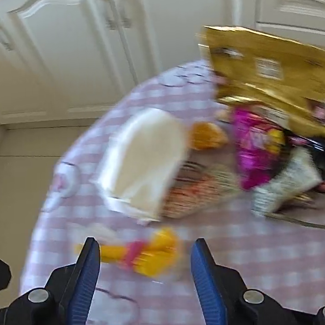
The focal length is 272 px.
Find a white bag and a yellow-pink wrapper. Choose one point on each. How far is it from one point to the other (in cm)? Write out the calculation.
White bag: at (145, 163), depth ~ 22.5 cm
Yellow-pink wrapper: at (145, 254), depth ~ 19.9 cm
Difference in the image plane ~ 6.9 cm
Depth difference = 22.5 - 19.9 = 2.6 cm
Distance = sqrt(difference in the image plane**2 + depth difference**2) = sqrt(6.9**2 + 2.6**2) = 7.4 cm
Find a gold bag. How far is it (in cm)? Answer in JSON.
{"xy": [272, 71], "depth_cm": 20.3}
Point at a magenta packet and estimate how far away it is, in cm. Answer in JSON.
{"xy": [254, 146], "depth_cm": 22.7}
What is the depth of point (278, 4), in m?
0.555
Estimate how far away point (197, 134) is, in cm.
26.6
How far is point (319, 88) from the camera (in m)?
0.175
